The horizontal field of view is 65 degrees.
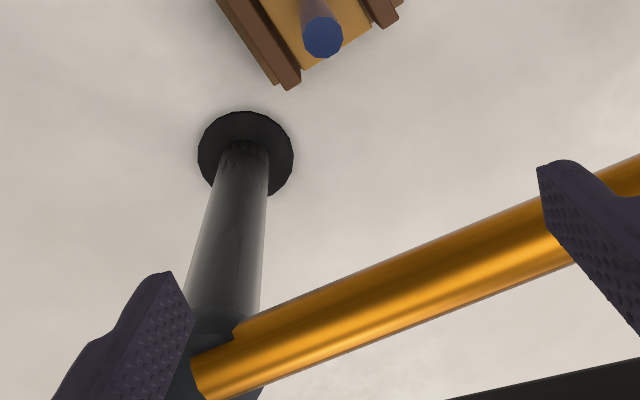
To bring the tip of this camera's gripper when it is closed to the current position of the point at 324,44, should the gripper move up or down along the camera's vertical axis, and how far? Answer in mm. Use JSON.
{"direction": "up", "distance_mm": 97}

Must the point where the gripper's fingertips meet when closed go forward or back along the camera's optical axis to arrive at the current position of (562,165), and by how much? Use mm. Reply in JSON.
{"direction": "back", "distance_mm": 18}

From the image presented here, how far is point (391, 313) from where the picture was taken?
0.237m

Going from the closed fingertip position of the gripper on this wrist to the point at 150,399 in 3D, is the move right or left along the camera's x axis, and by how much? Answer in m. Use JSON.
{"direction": "left", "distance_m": 0.052}

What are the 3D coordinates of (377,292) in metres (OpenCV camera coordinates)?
(0.027, 0.044, 0.239)

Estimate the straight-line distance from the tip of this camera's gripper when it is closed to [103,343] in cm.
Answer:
7.2

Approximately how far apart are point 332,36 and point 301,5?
8.5 centimetres

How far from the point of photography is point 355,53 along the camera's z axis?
488 mm

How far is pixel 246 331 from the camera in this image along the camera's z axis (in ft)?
0.837

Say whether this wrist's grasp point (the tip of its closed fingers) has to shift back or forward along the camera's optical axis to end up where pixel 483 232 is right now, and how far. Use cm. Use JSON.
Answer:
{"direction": "forward", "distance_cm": 8.4}

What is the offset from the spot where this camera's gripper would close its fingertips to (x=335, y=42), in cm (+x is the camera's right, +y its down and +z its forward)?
(-0.2, -9.8, 11.5)

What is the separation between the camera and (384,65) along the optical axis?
1.624 feet

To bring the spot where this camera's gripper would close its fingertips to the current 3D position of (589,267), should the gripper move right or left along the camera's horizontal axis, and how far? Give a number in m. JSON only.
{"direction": "right", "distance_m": 0.054}

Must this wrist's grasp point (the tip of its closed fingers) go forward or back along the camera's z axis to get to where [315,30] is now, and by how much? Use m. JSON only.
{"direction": "forward", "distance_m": 0.111}

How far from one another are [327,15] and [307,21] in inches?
0.43

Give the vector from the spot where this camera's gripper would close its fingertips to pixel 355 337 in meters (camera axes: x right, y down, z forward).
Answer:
(0.007, 0.052, 0.091)

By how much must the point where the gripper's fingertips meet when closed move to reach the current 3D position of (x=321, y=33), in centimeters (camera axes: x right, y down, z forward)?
(-0.9, -10.2, 11.2)

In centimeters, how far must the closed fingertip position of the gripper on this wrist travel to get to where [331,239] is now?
43.5

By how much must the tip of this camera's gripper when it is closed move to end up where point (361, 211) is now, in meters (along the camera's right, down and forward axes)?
(0.037, -0.002, 0.419)
